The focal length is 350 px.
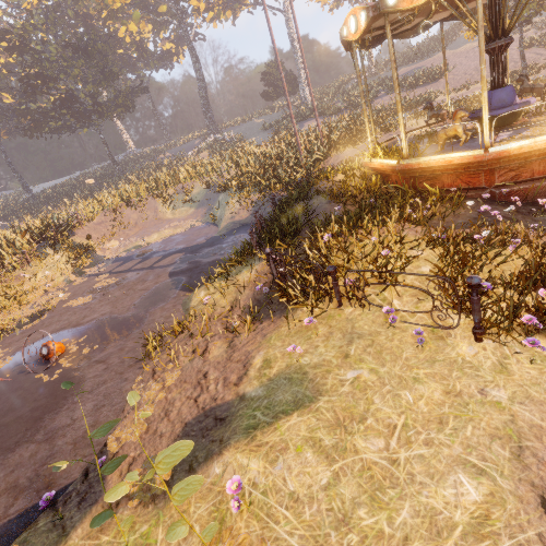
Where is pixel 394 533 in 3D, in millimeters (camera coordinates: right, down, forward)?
(972, 2084, 2846)

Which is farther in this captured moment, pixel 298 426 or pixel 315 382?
pixel 315 382

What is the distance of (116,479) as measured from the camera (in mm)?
4599

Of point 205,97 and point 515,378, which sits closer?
point 515,378

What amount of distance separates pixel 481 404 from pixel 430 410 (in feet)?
1.61

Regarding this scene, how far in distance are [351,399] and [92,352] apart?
6.85 metres

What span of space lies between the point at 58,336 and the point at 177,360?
5462mm

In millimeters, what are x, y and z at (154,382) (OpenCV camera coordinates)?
(-2144, 1973, 6274)

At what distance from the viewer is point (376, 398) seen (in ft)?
13.4

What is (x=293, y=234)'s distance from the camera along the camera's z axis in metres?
9.50

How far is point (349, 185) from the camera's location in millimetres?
10858

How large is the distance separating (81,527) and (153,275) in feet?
30.5

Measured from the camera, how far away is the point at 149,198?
2243 cm

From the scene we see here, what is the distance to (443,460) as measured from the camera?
10.7 feet

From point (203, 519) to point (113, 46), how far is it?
49602mm

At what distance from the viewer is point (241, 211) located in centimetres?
1624

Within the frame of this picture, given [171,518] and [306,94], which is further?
[306,94]

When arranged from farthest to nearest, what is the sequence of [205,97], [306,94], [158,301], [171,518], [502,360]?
[205,97]
[306,94]
[158,301]
[502,360]
[171,518]

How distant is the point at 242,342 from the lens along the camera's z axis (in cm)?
658

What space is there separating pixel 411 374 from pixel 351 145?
16.4 metres

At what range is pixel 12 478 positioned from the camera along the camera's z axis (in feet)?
17.4

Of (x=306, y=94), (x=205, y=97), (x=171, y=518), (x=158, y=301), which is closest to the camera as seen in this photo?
(x=171, y=518)

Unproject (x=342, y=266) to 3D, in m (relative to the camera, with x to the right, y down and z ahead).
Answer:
(1.27, -0.12, 6.48)
